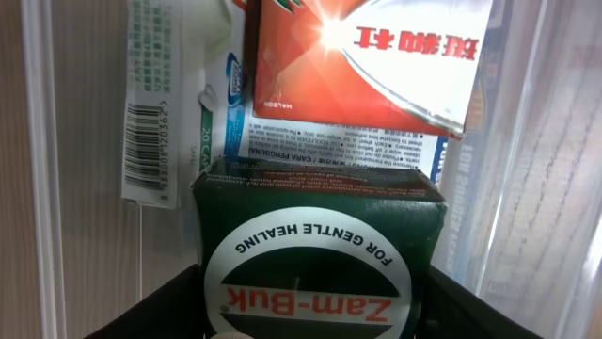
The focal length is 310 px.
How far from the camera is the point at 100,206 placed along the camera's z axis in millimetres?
203

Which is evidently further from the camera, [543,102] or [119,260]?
[119,260]

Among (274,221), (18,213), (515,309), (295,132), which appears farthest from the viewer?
(18,213)

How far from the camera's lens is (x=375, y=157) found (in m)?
0.131

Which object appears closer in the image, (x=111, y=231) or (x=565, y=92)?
(x=565, y=92)

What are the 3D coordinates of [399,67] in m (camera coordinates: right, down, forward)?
(0.029, -0.031, 0.090)

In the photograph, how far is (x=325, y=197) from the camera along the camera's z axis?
0.074 metres

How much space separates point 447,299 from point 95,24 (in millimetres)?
228

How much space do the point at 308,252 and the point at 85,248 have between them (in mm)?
207

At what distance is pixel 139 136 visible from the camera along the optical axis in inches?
3.63

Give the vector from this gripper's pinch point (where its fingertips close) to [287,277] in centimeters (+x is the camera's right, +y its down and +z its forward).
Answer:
(-0.3, -0.6, -1.5)

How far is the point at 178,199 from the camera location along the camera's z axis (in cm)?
9.6

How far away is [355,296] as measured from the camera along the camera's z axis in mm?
81

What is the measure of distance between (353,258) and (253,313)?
0.032m

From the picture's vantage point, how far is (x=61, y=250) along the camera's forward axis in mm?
217

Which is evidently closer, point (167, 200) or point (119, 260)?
point (167, 200)

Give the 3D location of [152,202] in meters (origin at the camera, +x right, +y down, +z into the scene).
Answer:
(-0.048, 0.010, 0.097)

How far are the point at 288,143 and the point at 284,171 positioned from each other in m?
0.052

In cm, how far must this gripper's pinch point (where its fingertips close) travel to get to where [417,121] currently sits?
6.2

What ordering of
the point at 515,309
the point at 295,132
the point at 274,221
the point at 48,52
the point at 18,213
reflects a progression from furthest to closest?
the point at 18,213
the point at 48,52
the point at 515,309
the point at 295,132
the point at 274,221

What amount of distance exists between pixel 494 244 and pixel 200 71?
158 millimetres

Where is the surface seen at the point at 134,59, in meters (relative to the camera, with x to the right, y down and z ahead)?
(-0.048, -0.032, 0.086)

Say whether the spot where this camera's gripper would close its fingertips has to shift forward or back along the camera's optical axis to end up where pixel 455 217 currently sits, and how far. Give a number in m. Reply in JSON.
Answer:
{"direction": "forward", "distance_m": 0.060}

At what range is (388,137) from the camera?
129 mm

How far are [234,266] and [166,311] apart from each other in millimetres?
19

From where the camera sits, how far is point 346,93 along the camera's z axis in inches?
3.73

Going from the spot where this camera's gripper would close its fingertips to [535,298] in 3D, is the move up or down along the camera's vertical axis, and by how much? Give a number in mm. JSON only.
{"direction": "down", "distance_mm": 31}
